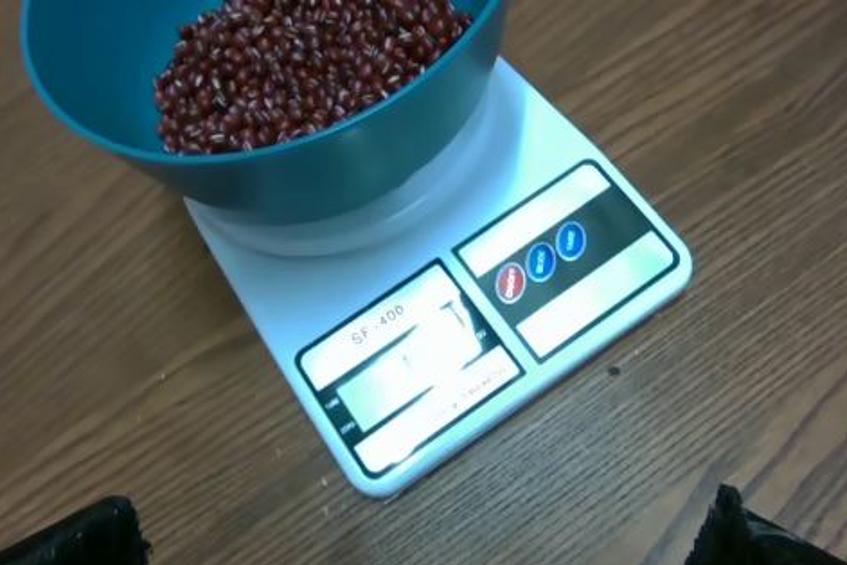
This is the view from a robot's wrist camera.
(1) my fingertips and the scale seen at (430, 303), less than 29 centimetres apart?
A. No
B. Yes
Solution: B
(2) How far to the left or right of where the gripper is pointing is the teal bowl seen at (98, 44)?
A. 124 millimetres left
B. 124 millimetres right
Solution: A
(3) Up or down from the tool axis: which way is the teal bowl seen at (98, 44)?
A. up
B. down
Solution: A
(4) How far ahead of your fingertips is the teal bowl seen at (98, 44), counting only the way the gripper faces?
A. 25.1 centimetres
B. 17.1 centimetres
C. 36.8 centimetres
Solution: B
